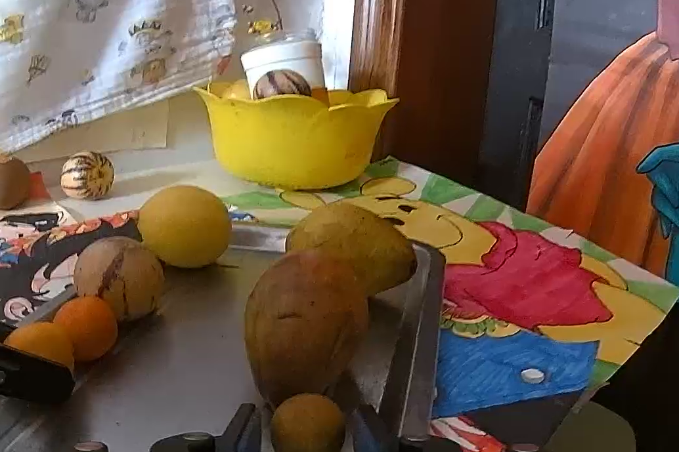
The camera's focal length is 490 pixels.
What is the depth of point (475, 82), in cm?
65.2
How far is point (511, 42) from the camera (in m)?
0.613
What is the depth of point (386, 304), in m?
0.275
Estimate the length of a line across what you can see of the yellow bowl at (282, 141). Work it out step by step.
True size ≈ 16.3 cm
Opposite edges: (212, 133), (375, 141)
Size in the image = √((375 − 212)² + (141 − 133)²) = 163 px
